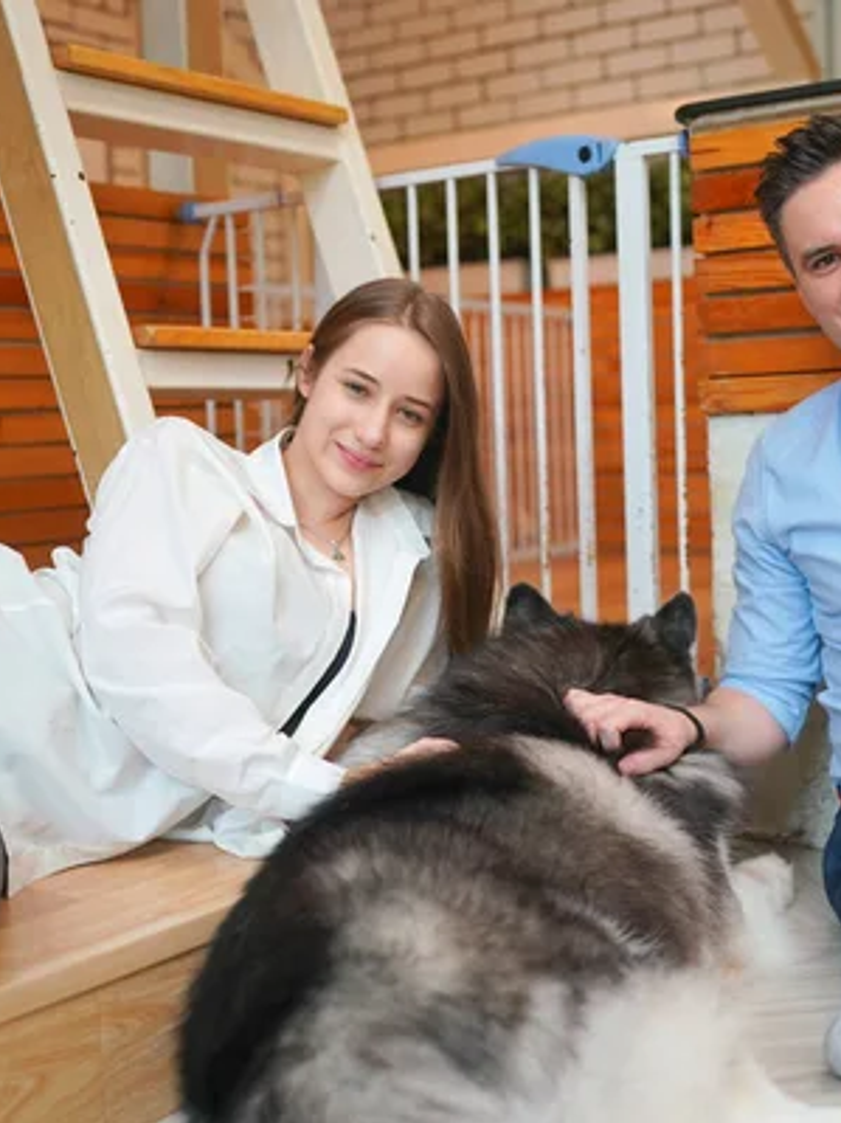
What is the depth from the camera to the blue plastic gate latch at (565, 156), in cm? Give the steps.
Edge pixels: (503, 152), (611, 165)
Physical span across the line of sight ≈ 21.5 cm
Apparent span = √((611 - 503)² + (165 - 152)²) = 109 px
Focal length ≈ 1320 px
Distance from the camera = focal length · physical span / apparent span = 1320 · 21.5 / 109 = 260.4 cm
